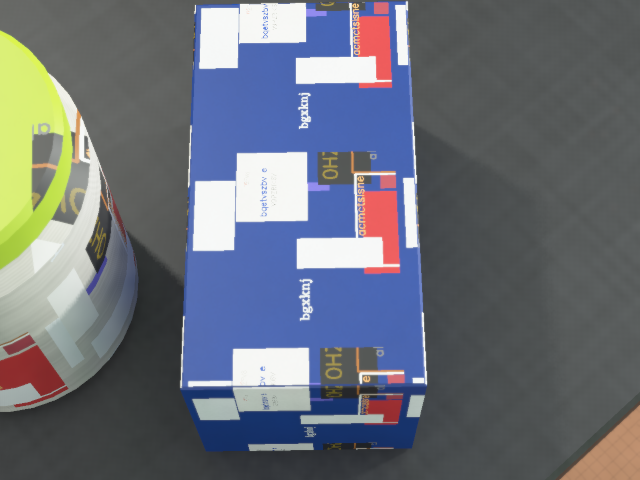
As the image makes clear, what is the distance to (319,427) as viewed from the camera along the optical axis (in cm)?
35.9

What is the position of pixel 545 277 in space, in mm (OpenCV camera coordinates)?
(79, 13, 410)

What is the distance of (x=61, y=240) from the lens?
0.315 m

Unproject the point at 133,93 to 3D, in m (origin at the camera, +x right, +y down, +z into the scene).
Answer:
(-0.070, -0.055, 0.442)

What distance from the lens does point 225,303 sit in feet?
1.085

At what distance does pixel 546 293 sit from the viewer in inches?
16.03

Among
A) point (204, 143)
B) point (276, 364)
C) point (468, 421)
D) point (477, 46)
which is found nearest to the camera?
point (276, 364)

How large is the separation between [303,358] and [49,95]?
3.89 inches

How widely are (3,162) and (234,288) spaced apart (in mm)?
73

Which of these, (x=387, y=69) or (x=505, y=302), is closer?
(x=387, y=69)

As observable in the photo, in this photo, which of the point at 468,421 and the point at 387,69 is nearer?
the point at 387,69

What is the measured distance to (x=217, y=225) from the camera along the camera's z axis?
1.118 feet

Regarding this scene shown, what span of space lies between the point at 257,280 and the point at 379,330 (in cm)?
3.8

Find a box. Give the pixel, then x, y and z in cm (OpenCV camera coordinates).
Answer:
[303,230], at (-0.5, -0.3, 34.0)

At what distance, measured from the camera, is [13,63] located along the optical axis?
31.5 centimetres

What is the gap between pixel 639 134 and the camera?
432 millimetres

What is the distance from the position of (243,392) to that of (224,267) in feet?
0.120

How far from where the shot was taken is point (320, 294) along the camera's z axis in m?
0.332
